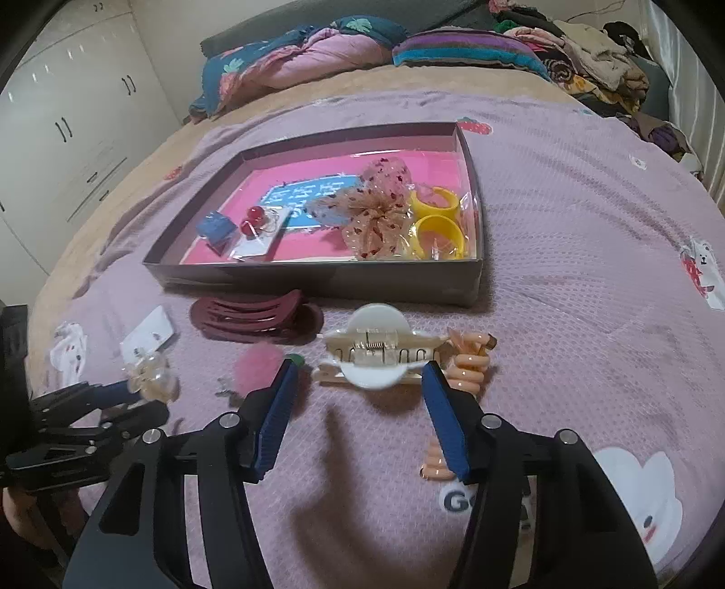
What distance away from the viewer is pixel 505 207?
0.206m

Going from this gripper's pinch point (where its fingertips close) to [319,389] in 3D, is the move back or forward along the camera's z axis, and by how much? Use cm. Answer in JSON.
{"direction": "forward", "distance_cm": 2.3}

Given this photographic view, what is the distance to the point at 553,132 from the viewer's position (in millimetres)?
282

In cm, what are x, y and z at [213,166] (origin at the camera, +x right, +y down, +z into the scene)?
(-26.1, -23.4, 40.6)

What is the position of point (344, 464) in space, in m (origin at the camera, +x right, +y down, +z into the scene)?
(-0.008, 0.086, 0.125)

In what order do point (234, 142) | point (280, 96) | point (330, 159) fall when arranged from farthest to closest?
point (280, 96) > point (234, 142) > point (330, 159)

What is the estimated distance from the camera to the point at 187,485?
12.4 cm

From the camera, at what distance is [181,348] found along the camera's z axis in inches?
7.53

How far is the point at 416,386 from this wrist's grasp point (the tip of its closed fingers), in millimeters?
34

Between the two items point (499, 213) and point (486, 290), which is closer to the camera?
point (486, 290)

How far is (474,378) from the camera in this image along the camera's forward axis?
0.121m

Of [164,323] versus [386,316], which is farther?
[164,323]

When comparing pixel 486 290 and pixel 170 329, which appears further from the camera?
pixel 170 329

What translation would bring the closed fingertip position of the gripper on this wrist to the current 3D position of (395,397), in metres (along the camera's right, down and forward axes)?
(0.018, 0.017, 0.012)

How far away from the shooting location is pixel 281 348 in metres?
0.173

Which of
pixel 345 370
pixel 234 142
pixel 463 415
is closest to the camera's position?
pixel 463 415

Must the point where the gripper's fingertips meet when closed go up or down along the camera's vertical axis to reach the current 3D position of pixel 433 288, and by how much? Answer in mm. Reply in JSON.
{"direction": "up", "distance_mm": 42}

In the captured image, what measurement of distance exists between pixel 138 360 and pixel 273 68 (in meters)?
1.266

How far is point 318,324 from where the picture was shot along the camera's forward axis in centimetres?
17.7

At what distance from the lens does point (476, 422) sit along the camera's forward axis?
7.7 cm

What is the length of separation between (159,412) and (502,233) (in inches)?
11.11

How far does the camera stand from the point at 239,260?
22.6cm

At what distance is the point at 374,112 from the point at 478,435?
0.501m

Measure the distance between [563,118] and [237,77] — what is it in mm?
1234

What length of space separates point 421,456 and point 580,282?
0.154m

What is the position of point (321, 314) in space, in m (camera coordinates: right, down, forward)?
(-0.025, 0.010, 0.180)

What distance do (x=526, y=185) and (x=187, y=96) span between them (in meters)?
2.963
